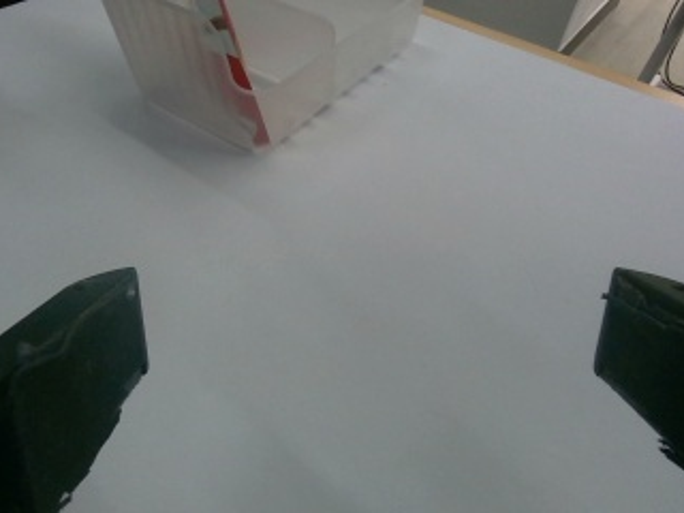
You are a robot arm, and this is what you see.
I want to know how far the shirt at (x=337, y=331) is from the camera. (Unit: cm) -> No shirt in view, so I can't say.
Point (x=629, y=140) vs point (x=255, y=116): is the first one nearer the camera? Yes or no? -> no
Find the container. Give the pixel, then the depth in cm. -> (x=272, y=65), 35.4 cm
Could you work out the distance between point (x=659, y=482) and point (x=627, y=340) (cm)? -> 15.4 cm
